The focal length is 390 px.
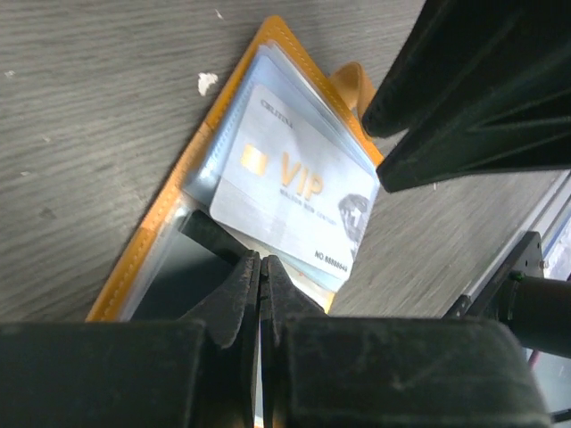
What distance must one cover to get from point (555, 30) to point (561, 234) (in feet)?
1.690

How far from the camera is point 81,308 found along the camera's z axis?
114 millimetres

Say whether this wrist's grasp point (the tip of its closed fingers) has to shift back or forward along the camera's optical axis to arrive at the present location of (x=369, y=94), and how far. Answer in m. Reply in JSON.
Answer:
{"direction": "forward", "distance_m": 0.034}

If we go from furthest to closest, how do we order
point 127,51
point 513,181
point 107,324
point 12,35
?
1. point 513,181
2. point 127,51
3. point 12,35
4. point 107,324

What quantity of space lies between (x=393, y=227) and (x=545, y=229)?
1.058 feet

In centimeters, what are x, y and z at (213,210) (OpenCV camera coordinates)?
(-2.5, -0.1, 13.2)

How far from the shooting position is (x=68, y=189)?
111 mm

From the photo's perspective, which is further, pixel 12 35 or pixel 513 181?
pixel 513 181

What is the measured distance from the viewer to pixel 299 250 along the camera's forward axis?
16.2 cm

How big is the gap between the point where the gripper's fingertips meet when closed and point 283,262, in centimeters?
1.5

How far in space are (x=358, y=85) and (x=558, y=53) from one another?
103mm

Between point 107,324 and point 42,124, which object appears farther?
point 42,124

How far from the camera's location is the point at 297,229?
160 mm

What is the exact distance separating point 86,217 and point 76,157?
0.72 inches

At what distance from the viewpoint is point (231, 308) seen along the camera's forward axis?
3.51 inches

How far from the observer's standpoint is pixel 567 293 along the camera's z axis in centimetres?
31.4

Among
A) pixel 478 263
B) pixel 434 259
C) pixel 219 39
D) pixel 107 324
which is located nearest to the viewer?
pixel 107 324

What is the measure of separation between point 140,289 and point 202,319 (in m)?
0.050

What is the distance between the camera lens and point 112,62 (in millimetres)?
118

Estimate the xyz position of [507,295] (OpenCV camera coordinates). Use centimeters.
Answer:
(18.7, 6.9, 33.3)

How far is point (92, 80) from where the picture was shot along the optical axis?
11.4 cm

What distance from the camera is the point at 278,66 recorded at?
153mm

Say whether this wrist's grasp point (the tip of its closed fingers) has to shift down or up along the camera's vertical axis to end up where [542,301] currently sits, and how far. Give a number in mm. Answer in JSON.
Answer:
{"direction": "down", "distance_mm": 52}

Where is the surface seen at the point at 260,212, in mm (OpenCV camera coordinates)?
(-10, -1, 146)

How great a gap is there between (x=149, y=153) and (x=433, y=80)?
0.326 ft

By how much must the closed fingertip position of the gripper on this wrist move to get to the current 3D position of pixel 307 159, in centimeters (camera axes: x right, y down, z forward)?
(1.9, -4.2, 1.3)

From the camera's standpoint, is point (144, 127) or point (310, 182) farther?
point (310, 182)
